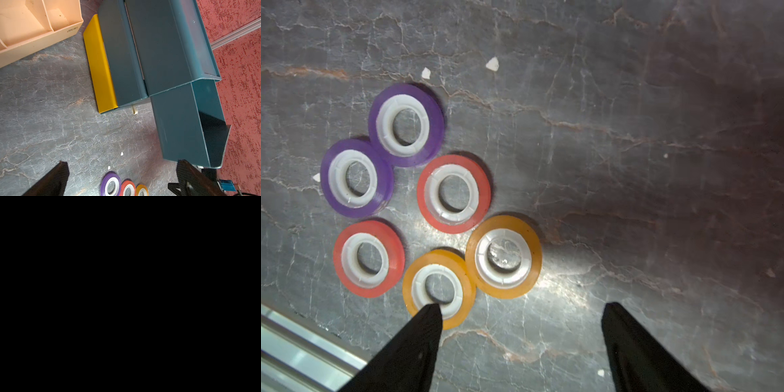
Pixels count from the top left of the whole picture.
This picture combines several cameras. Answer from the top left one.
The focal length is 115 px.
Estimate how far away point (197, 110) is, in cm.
13.1
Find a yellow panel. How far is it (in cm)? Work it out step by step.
Location: (100, 70)
Opposite edges: (89, 23), (108, 110)
Size in the image = √((108 - 89)² + (110 - 23)²) = 89 px
Actual size ≈ 19.3 cm
Distance from the camera = focal length × actual size / size in the image = 115 × 19.3 / 89 = 24.9 cm
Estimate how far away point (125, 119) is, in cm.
34.5
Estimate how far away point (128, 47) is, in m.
0.190
